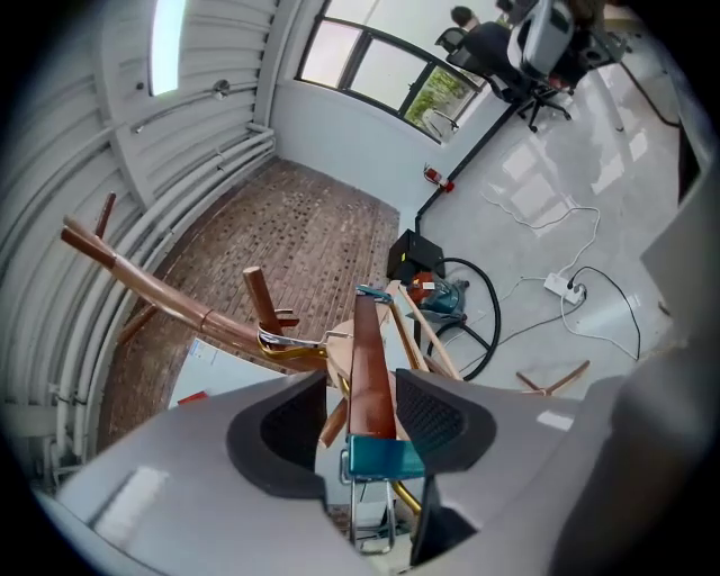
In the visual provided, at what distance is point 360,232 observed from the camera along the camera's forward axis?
1979 mm

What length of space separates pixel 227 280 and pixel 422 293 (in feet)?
4.948

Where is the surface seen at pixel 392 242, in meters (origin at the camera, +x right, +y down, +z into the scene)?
(0.446, -0.560, 2.123)

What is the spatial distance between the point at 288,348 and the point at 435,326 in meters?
1.501

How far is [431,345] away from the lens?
136.4 cm

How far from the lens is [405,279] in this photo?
67.31 inches

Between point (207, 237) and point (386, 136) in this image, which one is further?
point (386, 136)

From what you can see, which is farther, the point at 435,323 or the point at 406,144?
the point at 406,144

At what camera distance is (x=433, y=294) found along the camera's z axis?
45.56 inches

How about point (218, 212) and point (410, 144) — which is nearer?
point (218, 212)

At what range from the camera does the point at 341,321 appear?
140.5 centimetres

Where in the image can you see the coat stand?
[168,290]

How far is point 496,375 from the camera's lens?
767mm

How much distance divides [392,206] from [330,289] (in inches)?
73.27

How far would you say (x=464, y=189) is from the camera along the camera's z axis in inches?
65.16

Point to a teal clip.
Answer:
(384, 455)

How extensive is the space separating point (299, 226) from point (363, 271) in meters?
0.823

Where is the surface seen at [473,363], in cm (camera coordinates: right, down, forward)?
(77.5, 52.6, 94.6)

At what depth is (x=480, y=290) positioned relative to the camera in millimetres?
1118

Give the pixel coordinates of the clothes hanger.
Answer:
[369,333]
